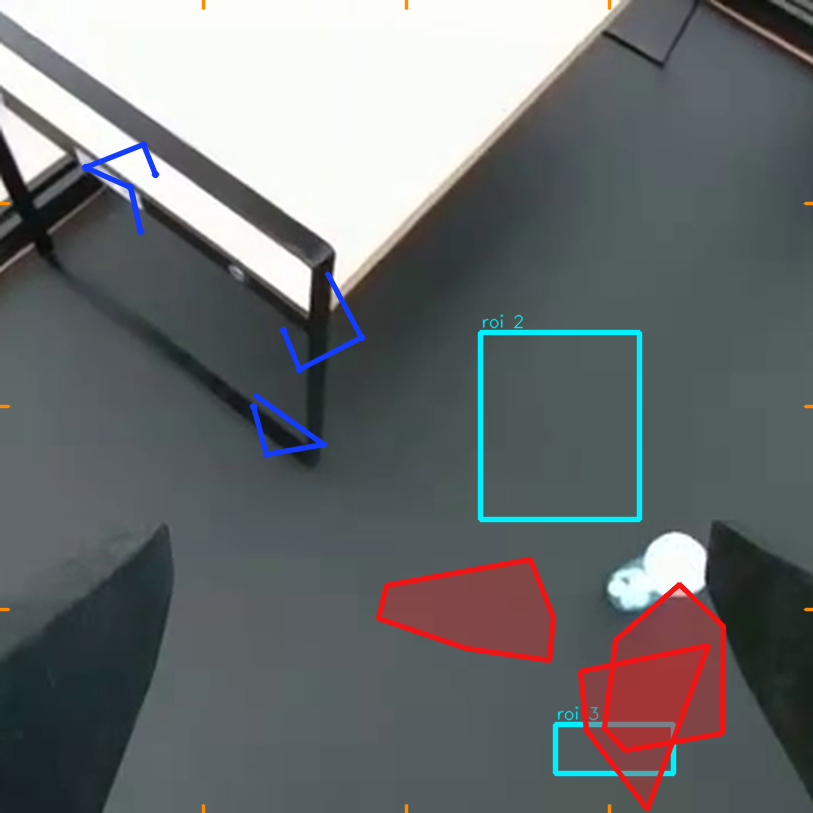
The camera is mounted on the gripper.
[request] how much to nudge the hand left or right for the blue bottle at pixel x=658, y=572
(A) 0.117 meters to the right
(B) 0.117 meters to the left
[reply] (A) 0.117 meters to the right
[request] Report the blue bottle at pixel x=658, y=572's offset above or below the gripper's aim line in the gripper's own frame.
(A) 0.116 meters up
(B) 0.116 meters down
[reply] (B) 0.116 meters down
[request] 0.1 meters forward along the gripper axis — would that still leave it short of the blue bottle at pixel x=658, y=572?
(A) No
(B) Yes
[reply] (B) Yes
